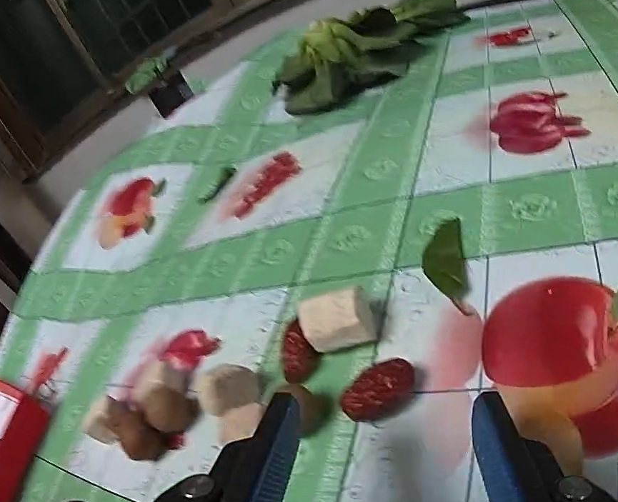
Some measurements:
Could you estimate how far point x=166, y=47 is from the camera, in cm? Return JSON.
Answer:
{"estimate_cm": 150.7}
Could you estimate how far point x=308, y=245 is from the camera, in cm? Return JSON.
Answer:
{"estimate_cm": 26.4}
Could you estimate how far point x=135, y=161 is from the camera, in cm? Return JSON.
Answer:
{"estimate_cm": 50.0}
Could you estimate how far point x=234, y=186 is from the camera, in cm? Return JSON.
Answer:
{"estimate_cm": 39.9}
Could you estimate how far point x=419, y=294 is from the camera, in cm? Return JSON.
Answer:
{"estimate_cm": 19.2}
Could you estimate how far point x=186, y=3 is from the camera, in cm? Return JSON.
Answer:
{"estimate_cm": 145.3}
